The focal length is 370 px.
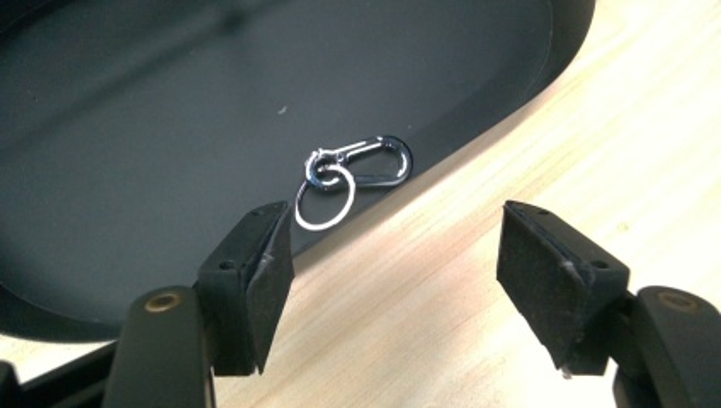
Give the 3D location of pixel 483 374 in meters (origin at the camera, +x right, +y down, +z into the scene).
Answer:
(0.054, 0.075, 0.161)

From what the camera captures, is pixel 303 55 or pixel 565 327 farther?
pixel 303 55

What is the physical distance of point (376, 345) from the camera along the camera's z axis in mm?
157

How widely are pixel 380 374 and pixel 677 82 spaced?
0.718 feet

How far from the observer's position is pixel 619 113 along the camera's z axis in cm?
19.1

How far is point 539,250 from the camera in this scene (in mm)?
84

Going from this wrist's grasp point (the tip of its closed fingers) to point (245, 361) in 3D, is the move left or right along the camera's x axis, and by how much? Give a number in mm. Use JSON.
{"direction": "left", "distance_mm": 32}

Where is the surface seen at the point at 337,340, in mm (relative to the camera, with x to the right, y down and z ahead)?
(-10, 57, 155)

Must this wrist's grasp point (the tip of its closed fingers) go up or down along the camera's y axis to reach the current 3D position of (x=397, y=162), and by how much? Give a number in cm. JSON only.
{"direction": "up", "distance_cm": 2.7}

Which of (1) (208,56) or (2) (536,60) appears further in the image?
(2) (536,60)

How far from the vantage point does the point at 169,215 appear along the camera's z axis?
154 millimetres

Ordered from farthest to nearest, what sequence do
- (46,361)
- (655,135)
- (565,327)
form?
1. (655,135)
2. (46,361)
3. (565,327)

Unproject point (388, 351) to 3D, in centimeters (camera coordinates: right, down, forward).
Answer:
(1.2, 6.3, 15.7)

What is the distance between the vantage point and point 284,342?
0.152m

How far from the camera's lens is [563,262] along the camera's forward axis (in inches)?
2.96

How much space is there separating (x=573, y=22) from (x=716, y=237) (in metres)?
0.131

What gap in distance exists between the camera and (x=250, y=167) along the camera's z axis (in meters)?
0.161

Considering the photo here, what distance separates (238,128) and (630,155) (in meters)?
0.193

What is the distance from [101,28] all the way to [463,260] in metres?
0.191

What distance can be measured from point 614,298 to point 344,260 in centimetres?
10.7

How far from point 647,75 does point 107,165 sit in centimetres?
26.9

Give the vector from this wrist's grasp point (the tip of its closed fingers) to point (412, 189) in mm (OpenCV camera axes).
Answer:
(14, -14, 55)

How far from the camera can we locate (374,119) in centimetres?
17.1

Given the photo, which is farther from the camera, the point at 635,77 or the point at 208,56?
the point at 635,77

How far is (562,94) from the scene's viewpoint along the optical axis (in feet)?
0.616

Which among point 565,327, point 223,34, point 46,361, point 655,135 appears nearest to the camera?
point 565,327

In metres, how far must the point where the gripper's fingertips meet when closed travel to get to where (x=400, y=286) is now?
0.057
